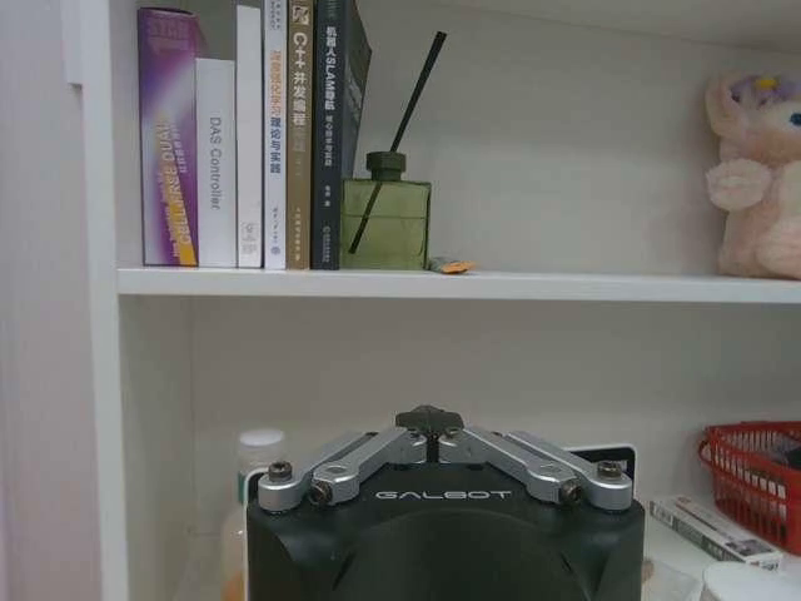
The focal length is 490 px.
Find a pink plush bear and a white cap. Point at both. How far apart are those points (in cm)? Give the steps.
Pink plush bear: at (755, 112), depth: about 63.1 cm
White cap: at (259, 447), depth: about 41.5 cm
Offset in the image plane: about 68.6 cm
Depth offset = 63.1 - 41.5 = 21.6 cm
Total distance = sqrt(offset in the image plane^2 + depth offset^2) = sqrt(68.6^2 + 21.6^2) = 71.9 cm
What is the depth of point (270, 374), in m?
0.62
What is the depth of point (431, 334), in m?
0.66
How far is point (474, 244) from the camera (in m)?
0.65
